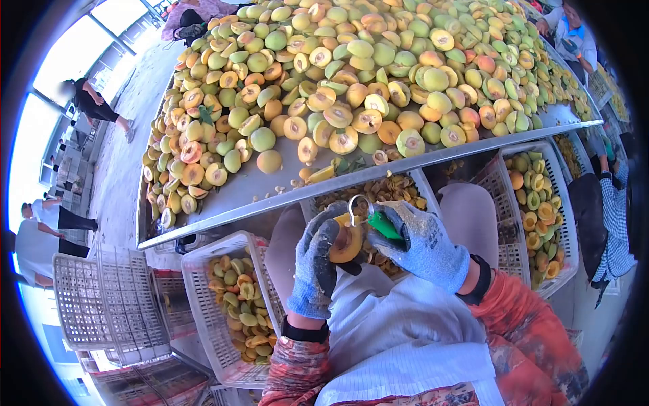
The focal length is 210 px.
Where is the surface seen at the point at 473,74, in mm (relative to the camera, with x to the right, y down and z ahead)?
(408, -373, 379)

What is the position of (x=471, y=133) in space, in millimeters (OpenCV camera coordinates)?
(336, -174, 373)

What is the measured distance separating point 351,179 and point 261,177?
0.774 feet

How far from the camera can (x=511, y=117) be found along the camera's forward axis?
0.333 metres

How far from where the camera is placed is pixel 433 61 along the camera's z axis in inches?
14.87

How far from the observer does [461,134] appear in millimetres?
379

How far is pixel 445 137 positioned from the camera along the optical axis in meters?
0.388

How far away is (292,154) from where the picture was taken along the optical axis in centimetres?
49.0

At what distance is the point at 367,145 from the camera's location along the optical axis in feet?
1.414

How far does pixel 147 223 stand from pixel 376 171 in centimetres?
82.6

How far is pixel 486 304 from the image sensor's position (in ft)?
0.619

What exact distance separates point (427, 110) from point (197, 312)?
970 mm

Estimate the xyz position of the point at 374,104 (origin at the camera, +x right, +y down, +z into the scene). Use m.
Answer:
(0.105, -0.226, 0.405)

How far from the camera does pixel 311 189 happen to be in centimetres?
39.6

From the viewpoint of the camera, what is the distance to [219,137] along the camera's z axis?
52.5 centimetres

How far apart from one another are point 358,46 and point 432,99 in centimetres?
21.6

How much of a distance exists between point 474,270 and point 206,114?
26.98 inches
